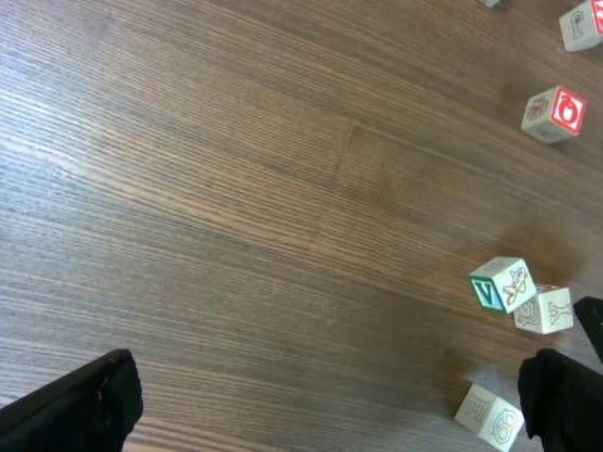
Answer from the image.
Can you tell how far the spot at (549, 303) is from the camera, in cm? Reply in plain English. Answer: The spot at (549, 303) lies at roughly 28.0 cm from the camera.
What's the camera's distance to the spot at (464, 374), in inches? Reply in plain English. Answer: The distance between the lens and the spot at (464, 374) is 11.6 in.
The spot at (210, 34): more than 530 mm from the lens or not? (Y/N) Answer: N
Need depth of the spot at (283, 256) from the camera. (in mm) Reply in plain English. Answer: The spot at (283, 256) lies at roughly 269 mm from the camera.
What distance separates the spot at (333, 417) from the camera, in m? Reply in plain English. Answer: The spot at (333, 417) has a depth from the camera of 0.272 m.
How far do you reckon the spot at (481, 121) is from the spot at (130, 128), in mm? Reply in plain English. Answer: The spot at (481, 121) and the spot at (130, 128) sit about 251 mm from each other.
